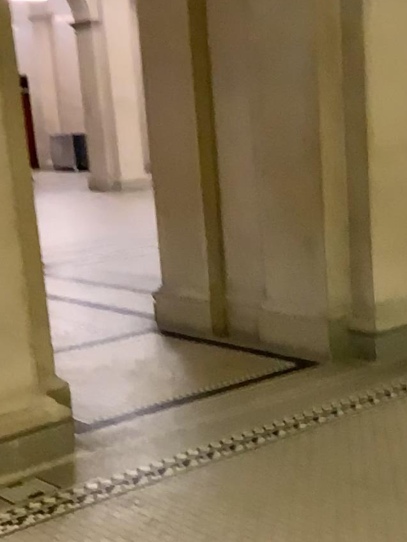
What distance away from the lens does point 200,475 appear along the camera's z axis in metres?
3.97

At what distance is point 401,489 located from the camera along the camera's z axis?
144 inches

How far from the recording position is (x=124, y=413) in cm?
484

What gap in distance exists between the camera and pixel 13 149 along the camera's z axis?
439cm

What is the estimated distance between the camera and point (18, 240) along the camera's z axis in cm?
436
